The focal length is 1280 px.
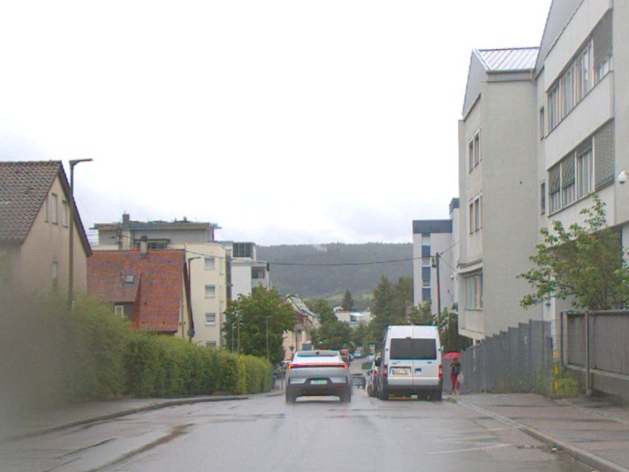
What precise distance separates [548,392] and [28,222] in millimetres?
20890

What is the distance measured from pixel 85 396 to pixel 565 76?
1021 inches

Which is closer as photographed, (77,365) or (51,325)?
(51,325)

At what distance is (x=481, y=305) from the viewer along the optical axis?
69503 mm

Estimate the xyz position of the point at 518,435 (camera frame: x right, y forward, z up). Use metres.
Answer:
(3.38, 20.88, -3.15)

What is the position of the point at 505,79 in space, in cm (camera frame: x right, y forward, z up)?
(937, 6280, 730)

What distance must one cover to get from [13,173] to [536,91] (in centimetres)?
2574

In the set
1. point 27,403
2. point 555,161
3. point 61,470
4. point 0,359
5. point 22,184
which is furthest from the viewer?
point 555,161

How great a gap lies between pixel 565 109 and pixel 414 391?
58.0 ft

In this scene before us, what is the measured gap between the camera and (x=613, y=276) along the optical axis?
38.5 metres

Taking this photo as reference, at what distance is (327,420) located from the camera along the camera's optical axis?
37137mm

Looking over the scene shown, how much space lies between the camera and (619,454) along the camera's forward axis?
15.9 metres

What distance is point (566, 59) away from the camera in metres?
51.4

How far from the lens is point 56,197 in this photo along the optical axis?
5126 centimetres

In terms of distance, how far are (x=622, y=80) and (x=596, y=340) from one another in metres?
9.03

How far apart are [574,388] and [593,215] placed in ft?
38.3

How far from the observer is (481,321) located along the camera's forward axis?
2699 inches

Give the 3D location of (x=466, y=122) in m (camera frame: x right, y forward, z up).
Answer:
(8.98, 75.44, 6.36)

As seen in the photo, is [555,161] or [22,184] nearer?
[22,184]

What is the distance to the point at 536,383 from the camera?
37.5m

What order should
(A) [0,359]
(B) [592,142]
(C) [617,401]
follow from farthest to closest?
(B) [592,142] > (C) [617,401] > (A) [0,359]

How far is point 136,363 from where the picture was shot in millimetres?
45329
